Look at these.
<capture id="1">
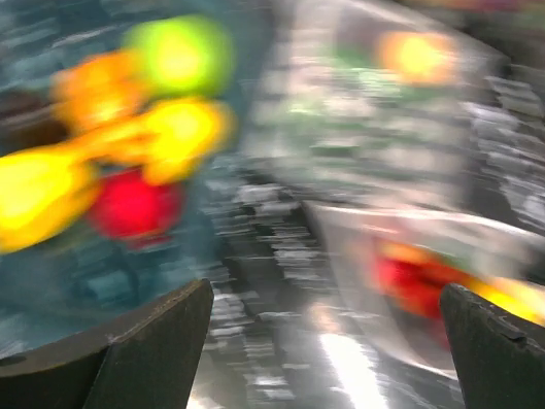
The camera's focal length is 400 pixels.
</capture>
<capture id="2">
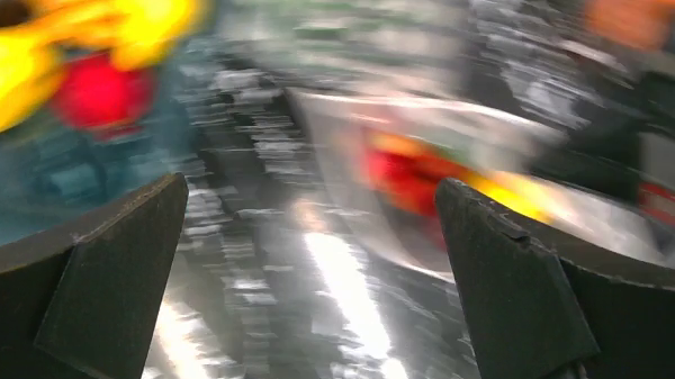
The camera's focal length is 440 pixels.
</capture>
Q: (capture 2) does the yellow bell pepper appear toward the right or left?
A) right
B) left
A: B
